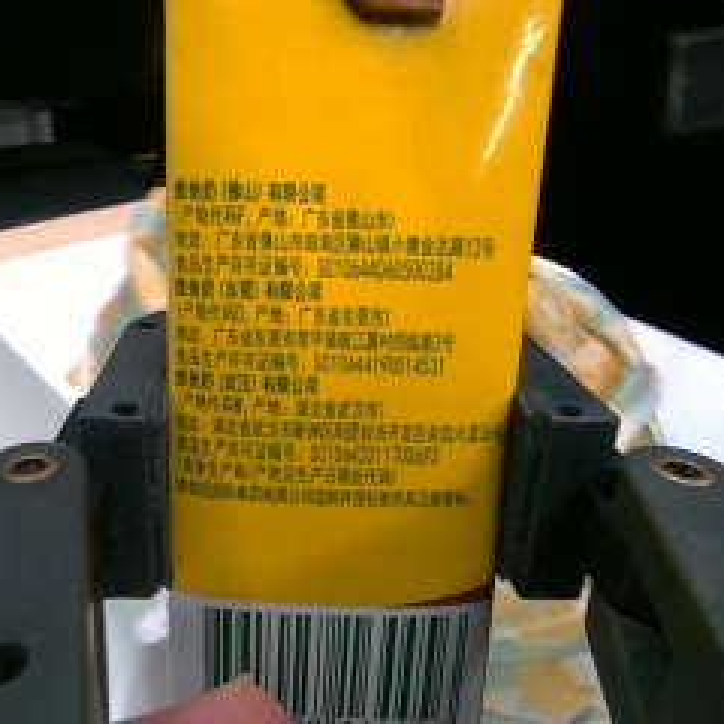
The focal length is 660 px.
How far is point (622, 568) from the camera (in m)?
0.071
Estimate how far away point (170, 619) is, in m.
0.087
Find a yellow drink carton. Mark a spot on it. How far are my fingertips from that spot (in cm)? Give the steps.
Where the fingertips would meet: pixel (332, 373), depth ≈ 11.2 cm
Yellow drink carton: pixel (360, 303), depth ≈ 7.9 cm
Forward = object depth - fingertip depth = 7.9 - 11.2 = -3.3 cm
Right of the fingertips ≈ 0.1 cm
Down from the fingertips ≈ -0.9 cm
Distance = √(forward² + right² + down²) = √((-3.3)² + 0.1² + (-0.9)²) = 3.4 cm
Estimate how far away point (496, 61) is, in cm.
7.4
